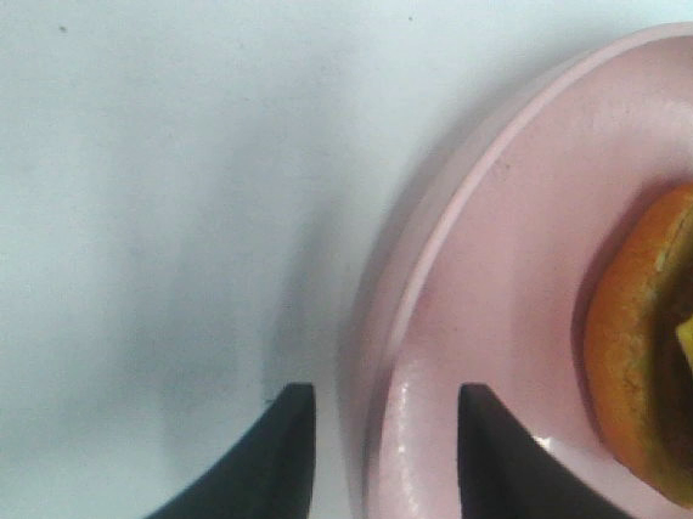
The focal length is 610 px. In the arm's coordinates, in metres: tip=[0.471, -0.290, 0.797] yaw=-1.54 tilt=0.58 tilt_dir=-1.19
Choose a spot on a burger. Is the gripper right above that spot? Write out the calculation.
Burger: pixel (663, 353)
Going straight down, the gripper lands at: (309, 371)
Error right in the image ~ 0.087 m
Error up in the image ~ 0.001 m
Image right, in the arm's axes = (cos(yaw), sin(yaw)) = (cos(-1.54), sin(-1.54)) = (0.031, -1.000)
Image up, in the arm's axes = (-sin(yaw), cos(yaw)) = (1.000, 0.031)
Move = error right * image right + error up * image up = 0.087 * (0.031, -1.000) + 0.001 * (1.000, 0.031) = (0.004, -0.087) m
Goal = tip + move = (0.471, -0.290) + (0.004, -0.087) = (0.475, -0.377) m
Distance to move = sqrt(0.004**2 + (-0.087)**2) = 0.087 m
Lined up (within 0.02 m)? 0.087 >= 0.02, so no
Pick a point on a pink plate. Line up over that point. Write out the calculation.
Pink plate: pixel (523, 232)
Going straight down, the gripper lands at: (309, 371)
Error right in the image ~ 0.067 m
Error up in the image ~ 0.031 m
Image right, in the arm's axes = (cos(yaw), sin(yaw)) = (cos(-1.54), sin(-1.54)) = (0.031, -1.000)
Image up, in the arm's axes = (-sin(yaw), cos(yaw)) = (1.000, 0.031)
Move = error right * image right + error up * image up = 0.067 * (0.031, -1.000) + 0.031 * (1.000, 0.031) = (0.033, -0.066) m
Goal = tip + move = (0.471, -0.290) + (0.033, -0.066) = (0.504, -0.356) m
Distance to move = sqrt(0.033**2 + (-0.066)**2) = 0.074 m
Lined up already (within 0.02 m)? 0.074 >= 0.02, so no
